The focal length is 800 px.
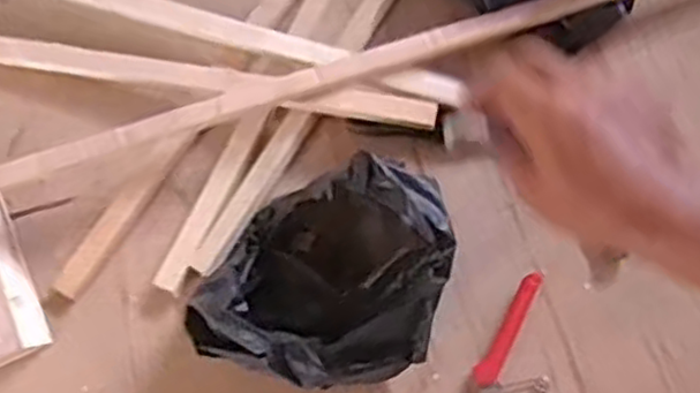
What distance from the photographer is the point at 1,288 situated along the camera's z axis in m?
0.663

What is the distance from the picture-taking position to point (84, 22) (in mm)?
732

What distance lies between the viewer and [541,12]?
2.236 ft

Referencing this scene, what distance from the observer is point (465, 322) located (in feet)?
2.090

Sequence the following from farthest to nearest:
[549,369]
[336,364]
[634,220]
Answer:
[549,369], [336,364], [634,220]

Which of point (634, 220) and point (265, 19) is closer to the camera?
point (634, 220)

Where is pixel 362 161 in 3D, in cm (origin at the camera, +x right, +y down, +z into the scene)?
(0.9, -2.4, 55.2)

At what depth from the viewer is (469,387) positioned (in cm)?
61.9

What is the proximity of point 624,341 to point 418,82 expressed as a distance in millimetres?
272

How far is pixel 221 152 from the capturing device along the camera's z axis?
0.704 m

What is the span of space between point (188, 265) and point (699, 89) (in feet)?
1.518

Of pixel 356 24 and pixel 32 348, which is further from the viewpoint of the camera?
pixel 356 24

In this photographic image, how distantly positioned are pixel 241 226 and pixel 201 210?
3.5cm

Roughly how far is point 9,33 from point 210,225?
0.254 metres

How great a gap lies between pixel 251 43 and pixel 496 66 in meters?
0.211

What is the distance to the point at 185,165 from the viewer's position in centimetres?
69.3

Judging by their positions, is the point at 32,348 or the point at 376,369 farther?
the point at 32,348

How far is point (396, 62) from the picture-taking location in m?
0.680

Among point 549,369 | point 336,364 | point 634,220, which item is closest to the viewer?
point 634,220

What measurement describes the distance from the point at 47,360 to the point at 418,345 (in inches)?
12.00

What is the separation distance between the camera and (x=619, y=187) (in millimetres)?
410

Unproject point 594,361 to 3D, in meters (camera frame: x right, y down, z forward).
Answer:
(0.196, 0.132, 0.618)

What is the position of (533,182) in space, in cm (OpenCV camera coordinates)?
(10.2, -0.8, 44.0)
